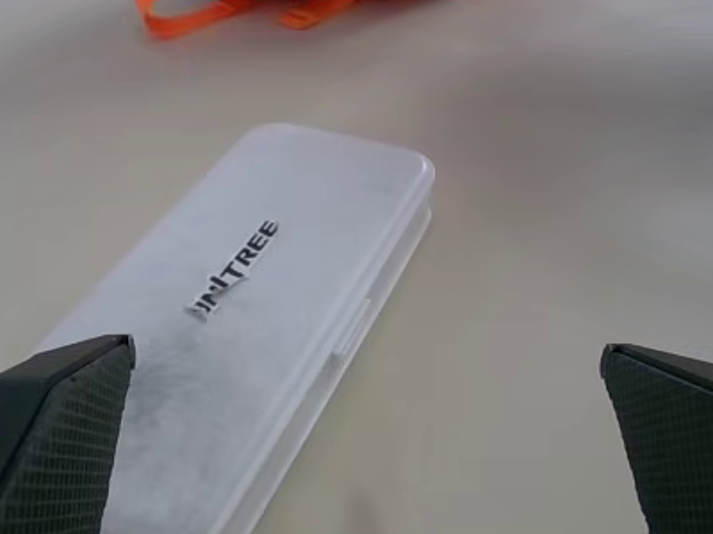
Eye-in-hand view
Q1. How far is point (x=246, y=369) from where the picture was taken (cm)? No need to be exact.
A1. Roughly 17 cm from the viewpoint.

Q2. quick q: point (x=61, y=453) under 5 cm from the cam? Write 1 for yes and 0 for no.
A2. 0

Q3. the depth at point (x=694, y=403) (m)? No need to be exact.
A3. That's 0.08 m.

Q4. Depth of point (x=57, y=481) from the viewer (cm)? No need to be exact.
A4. Maybe 7 cm.

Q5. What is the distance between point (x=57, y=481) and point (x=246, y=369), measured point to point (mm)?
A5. approx 103 mm

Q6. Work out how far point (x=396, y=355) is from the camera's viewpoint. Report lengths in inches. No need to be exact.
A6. 8 in.

